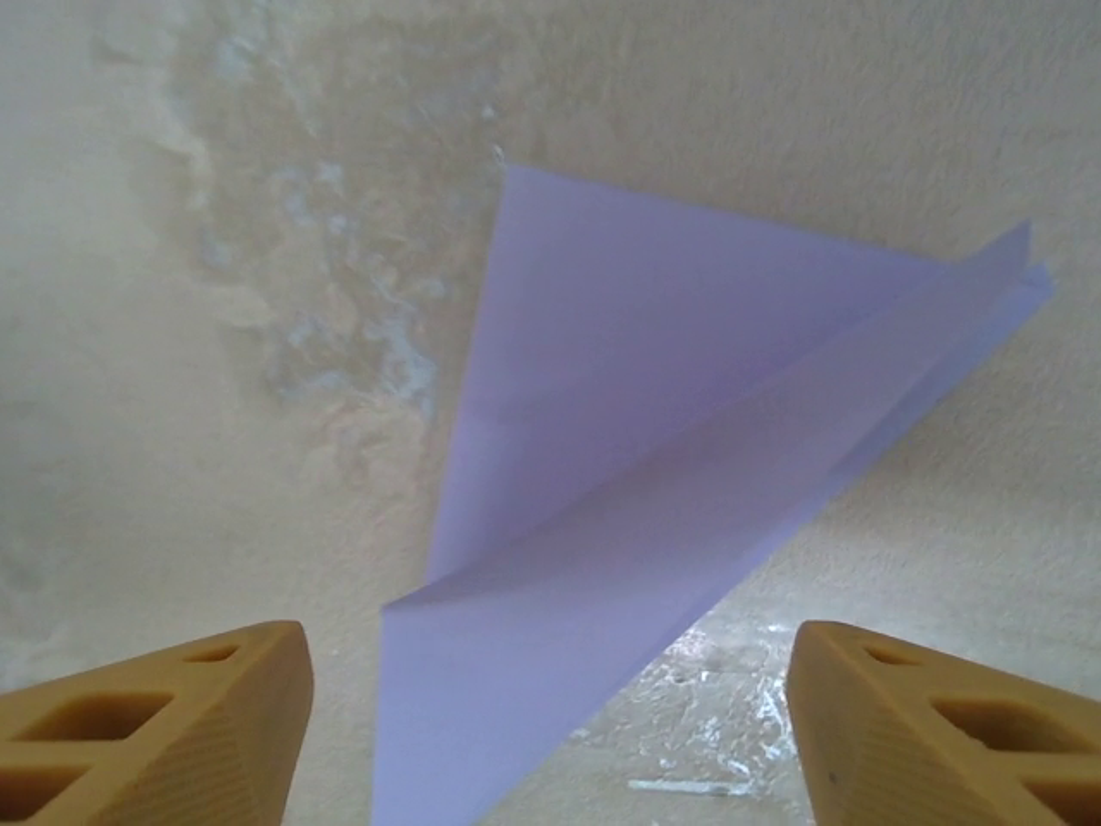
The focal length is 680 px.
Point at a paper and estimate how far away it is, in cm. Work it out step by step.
Location: (690, 370)
Edges: (484, 285), (745, 573)
Apparent span = sqrt((745 - 484)^2 + (573 - 285)^2) = 389 px
Real span ≈ 7.6 cm
Distance from the camera = focal length * real span / apparent span = 680 * 7.6 / 389 = 13.3 cm
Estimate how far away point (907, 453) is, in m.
0.118
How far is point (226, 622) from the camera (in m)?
0.171
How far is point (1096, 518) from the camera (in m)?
0.111
